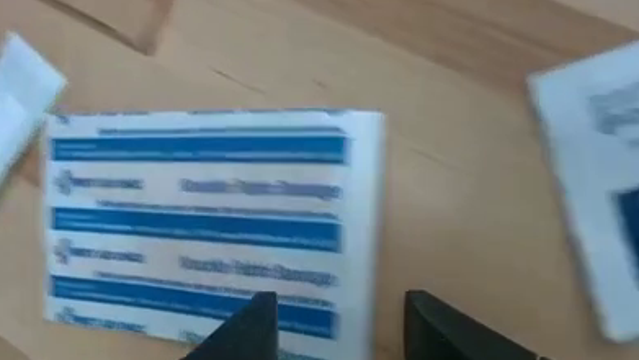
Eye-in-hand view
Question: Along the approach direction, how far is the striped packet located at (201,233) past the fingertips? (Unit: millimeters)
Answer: 20 mm or so.

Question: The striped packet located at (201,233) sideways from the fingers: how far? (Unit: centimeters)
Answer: Estimate: 3.3 cm left.

